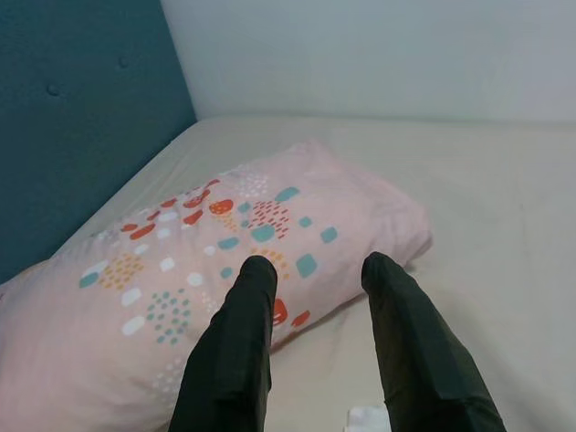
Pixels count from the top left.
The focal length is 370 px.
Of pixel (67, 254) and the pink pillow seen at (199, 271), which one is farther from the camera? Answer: Pixel (67, 254) is deeper.
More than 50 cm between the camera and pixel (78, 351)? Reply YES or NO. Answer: NO
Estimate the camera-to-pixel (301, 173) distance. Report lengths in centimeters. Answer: Looks like 55.1 cm.
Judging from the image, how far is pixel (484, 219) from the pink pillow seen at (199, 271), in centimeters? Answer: About 49.0 cm.
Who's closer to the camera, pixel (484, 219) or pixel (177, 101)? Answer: pixel (484, 219)
